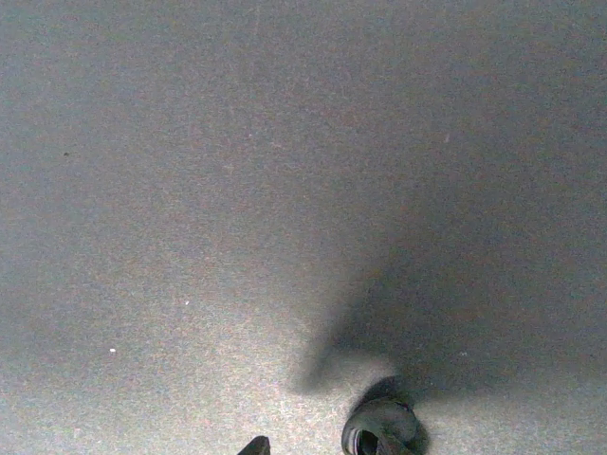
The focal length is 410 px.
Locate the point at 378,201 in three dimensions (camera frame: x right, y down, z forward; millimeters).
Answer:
(21, -7, 114)

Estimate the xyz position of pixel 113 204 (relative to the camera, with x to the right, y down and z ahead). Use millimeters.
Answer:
(-62, -8, 135)

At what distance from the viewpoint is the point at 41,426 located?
151 millimetres

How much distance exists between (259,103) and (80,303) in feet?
0.30

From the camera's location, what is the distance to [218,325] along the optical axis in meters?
0.13

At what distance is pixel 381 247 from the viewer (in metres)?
0.12

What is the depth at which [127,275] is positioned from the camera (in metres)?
0.14

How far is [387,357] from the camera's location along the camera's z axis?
11.8 cm

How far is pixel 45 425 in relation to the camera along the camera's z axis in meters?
0.15

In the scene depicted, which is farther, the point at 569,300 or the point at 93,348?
the point at 93,348

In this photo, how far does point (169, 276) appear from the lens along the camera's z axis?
132 mm

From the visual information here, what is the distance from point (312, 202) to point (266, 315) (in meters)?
0.04

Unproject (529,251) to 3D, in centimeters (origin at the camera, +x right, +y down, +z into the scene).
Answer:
(6.0, 0.6, 10.6)

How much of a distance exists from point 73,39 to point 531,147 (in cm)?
14.1

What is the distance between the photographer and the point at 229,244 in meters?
0.13

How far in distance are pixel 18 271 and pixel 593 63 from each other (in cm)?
18.8

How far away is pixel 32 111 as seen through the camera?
0.14 metres

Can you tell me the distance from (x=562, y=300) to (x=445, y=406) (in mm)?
43

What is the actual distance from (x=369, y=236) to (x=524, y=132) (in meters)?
0.05

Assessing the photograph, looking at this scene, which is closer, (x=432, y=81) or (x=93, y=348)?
(x=432, y=81)

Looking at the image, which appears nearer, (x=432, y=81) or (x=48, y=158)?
(x=432, y=81)
